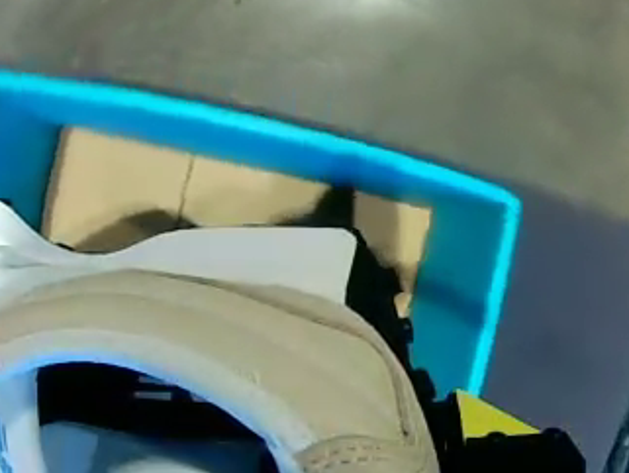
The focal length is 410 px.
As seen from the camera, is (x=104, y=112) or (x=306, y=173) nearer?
(x=104, y=112)

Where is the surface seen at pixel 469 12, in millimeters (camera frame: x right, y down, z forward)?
(459, -735, 1130)

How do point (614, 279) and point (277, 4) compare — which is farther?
point (277, 4)

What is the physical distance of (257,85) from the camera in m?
1.104

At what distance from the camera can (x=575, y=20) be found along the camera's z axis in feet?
3.785

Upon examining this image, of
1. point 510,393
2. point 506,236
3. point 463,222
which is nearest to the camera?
point 506,236

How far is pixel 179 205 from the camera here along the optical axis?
336 mm

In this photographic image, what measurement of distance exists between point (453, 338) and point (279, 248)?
0.562ft

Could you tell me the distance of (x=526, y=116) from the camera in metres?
1.154

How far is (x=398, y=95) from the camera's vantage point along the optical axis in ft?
3.701

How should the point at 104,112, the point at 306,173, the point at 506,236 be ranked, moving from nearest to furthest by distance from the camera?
the point at 506,236 < the point at 104,112 < the point at 306,173

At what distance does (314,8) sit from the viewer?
1103 mm

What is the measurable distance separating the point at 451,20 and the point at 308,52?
0.466m

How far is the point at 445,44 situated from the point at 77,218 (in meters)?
1.154

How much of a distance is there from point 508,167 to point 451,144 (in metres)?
0.203

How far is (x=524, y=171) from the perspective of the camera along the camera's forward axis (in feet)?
3.802

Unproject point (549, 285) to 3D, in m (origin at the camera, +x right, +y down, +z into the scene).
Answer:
(0.236, 0.051, 0.367)

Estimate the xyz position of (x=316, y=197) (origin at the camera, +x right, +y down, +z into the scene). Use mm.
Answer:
(1, -32, 342)

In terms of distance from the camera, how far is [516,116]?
3.779 feet

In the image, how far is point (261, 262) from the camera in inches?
4.75

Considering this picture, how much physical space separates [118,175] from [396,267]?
0.845 ft

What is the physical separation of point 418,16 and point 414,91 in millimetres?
257

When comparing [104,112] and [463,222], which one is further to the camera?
[463,222]
